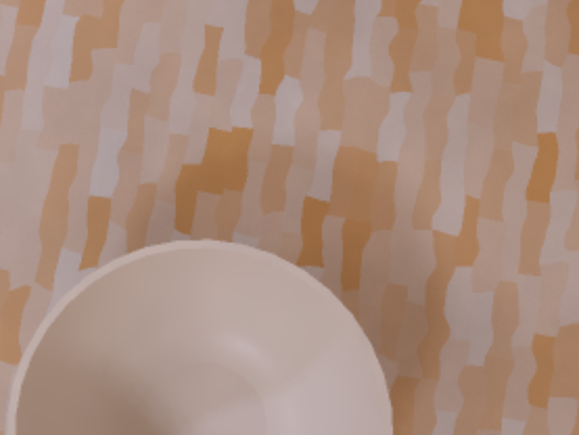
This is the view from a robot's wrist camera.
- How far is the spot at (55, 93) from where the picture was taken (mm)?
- 314 millimetres
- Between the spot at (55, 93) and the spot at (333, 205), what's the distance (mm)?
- 133 millimetres
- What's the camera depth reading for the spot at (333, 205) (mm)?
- 311 millimetres
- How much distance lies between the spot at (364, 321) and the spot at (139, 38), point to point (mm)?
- 161 millimetres
